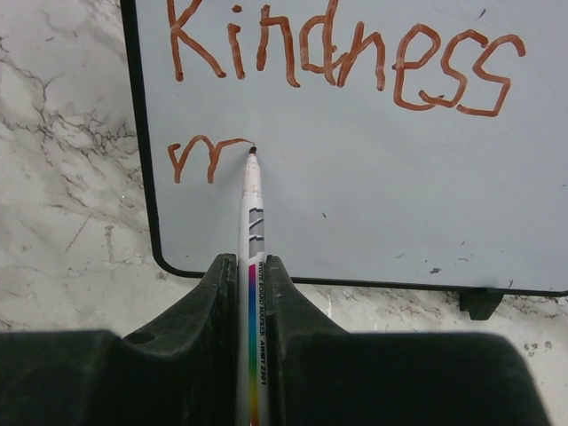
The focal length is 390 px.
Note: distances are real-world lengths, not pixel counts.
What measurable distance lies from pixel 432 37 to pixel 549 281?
0.662 feet

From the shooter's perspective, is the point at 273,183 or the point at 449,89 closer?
the point at 449,89

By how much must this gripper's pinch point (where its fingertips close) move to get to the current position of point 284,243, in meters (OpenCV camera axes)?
(0.012, -0.002, 0.086)

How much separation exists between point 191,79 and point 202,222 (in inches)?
3.32

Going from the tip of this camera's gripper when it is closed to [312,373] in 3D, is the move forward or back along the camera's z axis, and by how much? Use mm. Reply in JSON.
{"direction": "back", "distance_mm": 113}

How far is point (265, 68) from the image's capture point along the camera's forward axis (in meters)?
0.17

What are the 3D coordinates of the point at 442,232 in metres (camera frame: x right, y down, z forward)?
(0.094, 0.011, 0.233)

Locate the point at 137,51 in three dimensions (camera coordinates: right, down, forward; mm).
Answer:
(-61, -67, 156)

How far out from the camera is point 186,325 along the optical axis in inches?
3.12

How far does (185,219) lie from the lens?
21.9 centimetres

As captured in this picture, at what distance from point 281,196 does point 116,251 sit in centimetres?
13.4

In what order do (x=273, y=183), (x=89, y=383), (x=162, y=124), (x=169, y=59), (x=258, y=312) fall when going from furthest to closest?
(x=273, y=183) > (x=162, y=124) > (x=169, y=59) > (x=258, y=312) > (x=89, y=383)

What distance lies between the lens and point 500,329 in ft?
0.98

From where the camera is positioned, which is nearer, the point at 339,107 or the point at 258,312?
the point at 258,312

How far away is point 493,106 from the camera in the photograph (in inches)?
7.09

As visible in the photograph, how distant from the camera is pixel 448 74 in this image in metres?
0.17

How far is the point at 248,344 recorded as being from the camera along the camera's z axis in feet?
0.38

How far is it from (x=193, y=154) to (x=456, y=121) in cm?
12.8

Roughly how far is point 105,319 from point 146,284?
0.117ft

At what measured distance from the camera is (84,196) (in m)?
0.27

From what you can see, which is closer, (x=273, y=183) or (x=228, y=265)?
(x=228, y=265)

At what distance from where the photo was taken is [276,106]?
0.18 meters

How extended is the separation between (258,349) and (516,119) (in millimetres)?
161

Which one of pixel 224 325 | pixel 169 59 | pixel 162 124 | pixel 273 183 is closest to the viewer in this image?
pixel 224 325

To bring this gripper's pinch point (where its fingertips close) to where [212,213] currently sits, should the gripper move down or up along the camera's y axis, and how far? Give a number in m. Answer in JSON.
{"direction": "up", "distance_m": 0.020}

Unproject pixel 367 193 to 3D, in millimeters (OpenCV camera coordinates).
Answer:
(45, -11, 212)

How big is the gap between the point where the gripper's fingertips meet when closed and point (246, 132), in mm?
70
